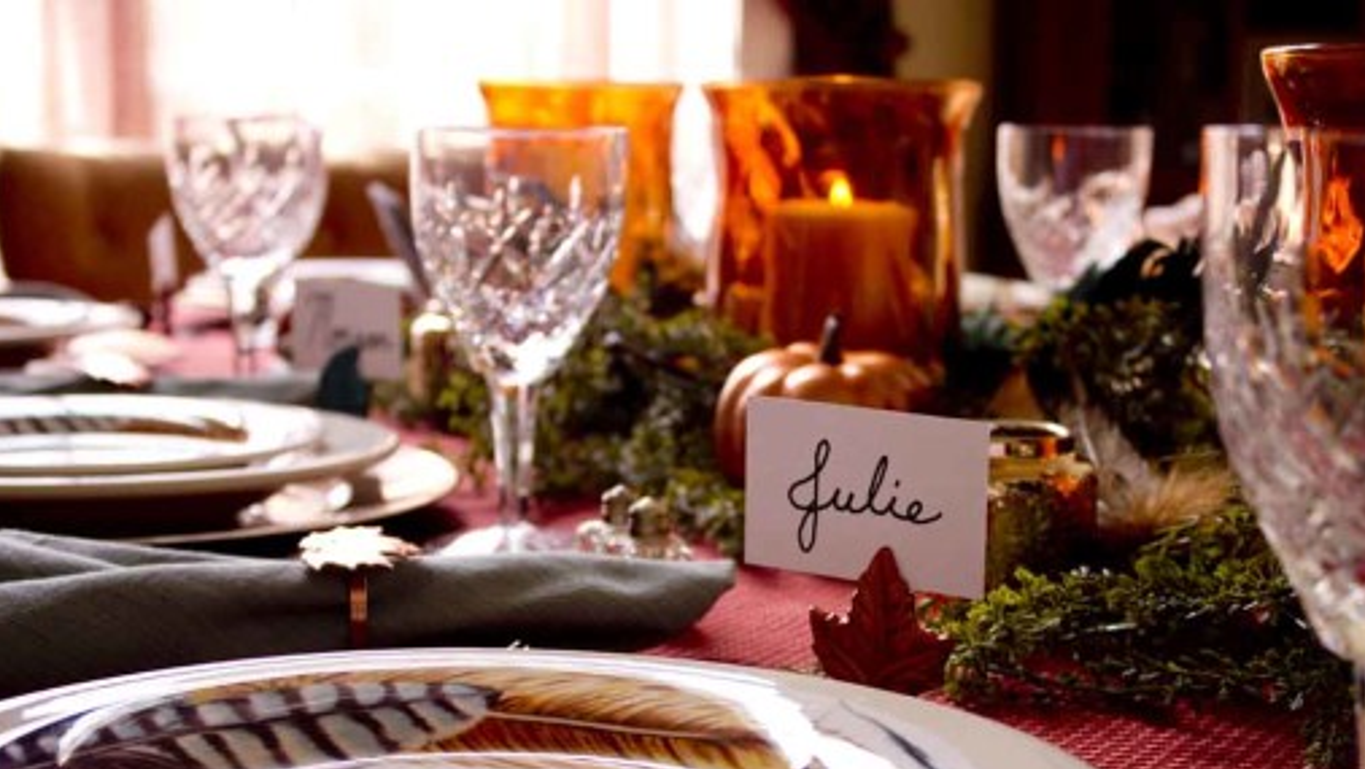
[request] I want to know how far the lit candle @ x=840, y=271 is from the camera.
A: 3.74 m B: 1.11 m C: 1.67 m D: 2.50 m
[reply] C
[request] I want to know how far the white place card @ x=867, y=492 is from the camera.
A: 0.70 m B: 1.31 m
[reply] B
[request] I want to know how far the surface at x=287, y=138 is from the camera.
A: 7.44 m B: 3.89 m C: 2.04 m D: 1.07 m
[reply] C
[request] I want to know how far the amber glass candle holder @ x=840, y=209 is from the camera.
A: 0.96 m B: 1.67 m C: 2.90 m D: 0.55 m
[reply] B
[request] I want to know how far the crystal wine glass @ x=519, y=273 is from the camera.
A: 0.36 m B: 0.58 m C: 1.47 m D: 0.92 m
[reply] C
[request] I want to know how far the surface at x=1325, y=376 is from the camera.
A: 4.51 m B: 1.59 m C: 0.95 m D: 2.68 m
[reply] C
